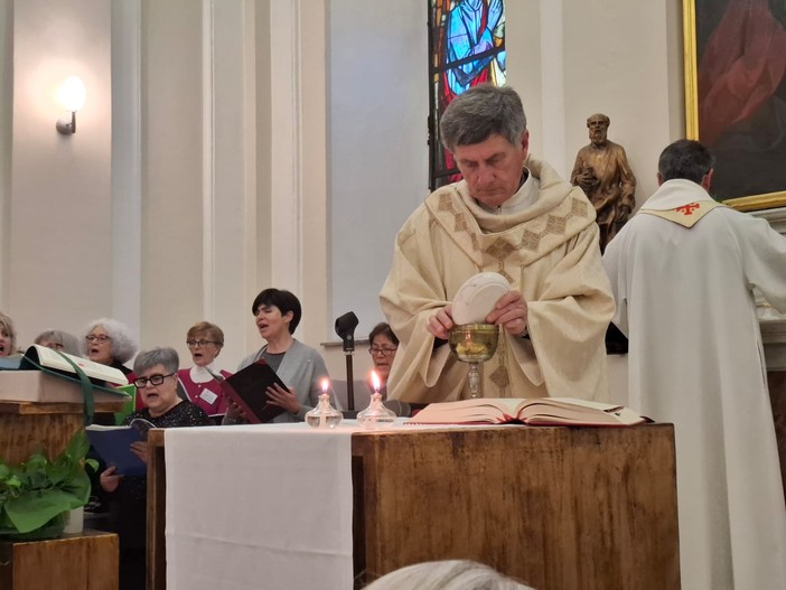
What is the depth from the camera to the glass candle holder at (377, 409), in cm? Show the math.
Opposite edges: (356, 417), (397, 417)
True span across the line of sight ≈ 9.3 cm
Span in pixels = 397 - 356 = 41 px
Focal length ≈ 1060 px
Distance = focal length × true span / span in pixels = 1060 × 9.3 / 41 = 240.4 cm
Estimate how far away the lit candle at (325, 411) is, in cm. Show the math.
Opposite edges: (325, 378), (324, 426)
True span across the line of sight ≈ 11.3 cm
Span in pixels = √((325 - 324)² + (426 - 378)²) = 48 px
Distance = focal length × true span / span in pixels = 1060 × 11.3 / 48 = 249.5 cm
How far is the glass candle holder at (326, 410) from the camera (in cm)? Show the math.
Opposite edges: (305, 416), (342, 416)
True span across the line of sight ≈ 8.7 cm
Span in pixels = 342 - 305 = 37 px
Distance = focal length × true span / span in pixels = 1060 × 8.7 / 37 = 249.2 cm
